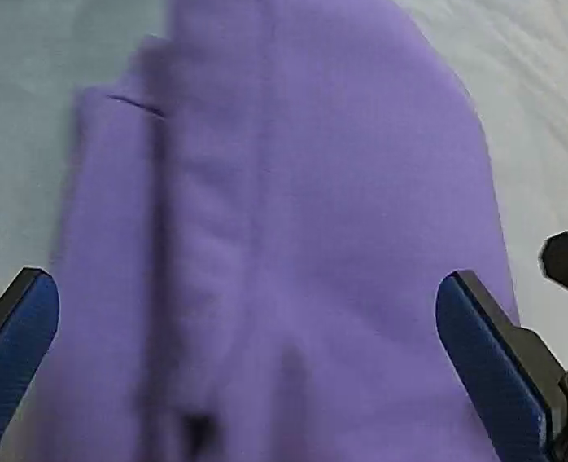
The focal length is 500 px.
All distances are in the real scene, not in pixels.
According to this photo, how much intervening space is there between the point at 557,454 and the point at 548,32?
713mm

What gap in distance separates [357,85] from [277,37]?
0.039 metres

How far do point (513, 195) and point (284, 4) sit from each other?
304 millimetres

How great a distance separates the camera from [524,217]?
0.404 meters

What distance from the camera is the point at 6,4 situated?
276mm

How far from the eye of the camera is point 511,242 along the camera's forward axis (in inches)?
15.02

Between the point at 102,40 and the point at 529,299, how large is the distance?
0.370 meters

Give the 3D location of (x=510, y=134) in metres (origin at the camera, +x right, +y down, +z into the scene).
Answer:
(0.224, -0.086, 0.449)

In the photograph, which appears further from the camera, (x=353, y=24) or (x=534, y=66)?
(x=534, y=66)

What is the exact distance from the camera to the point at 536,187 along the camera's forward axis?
1.415 feet

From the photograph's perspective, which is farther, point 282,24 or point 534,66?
point 534,66

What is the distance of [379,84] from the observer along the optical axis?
0.204 metres

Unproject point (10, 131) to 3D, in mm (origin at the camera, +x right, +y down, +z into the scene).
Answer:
(-152, -51, 245)

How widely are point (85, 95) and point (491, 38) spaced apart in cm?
46.2

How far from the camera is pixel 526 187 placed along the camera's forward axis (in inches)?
16.75

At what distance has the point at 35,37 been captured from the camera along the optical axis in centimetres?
27.6

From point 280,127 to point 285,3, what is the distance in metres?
0.056

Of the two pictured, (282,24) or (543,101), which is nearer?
(282,24)

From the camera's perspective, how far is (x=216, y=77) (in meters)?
0.190

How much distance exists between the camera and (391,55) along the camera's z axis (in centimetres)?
20.9

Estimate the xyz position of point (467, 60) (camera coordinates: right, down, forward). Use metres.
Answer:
(0.192, -0.167, 0.469)
